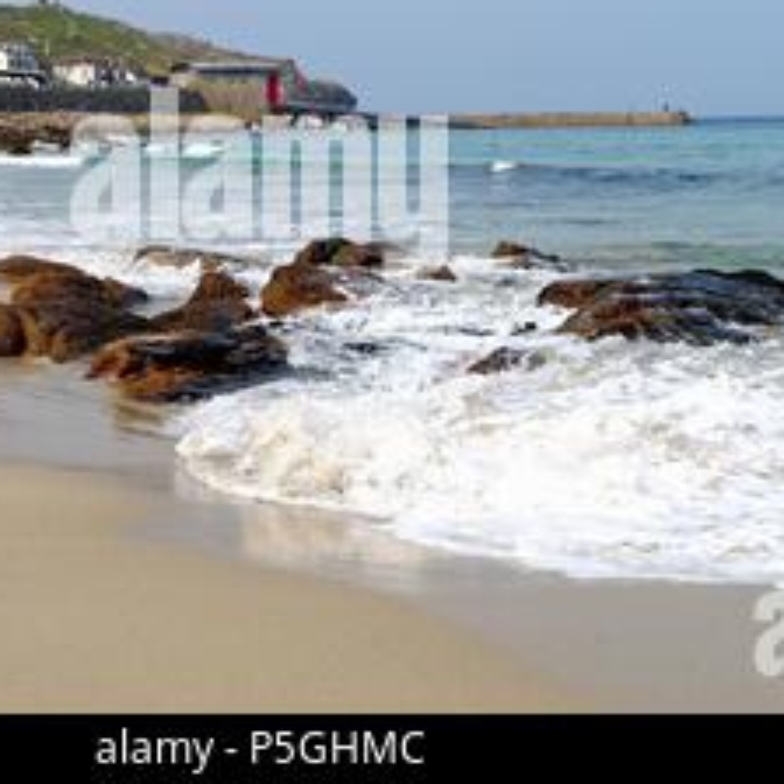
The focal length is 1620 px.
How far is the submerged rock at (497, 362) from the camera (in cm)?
1069.9
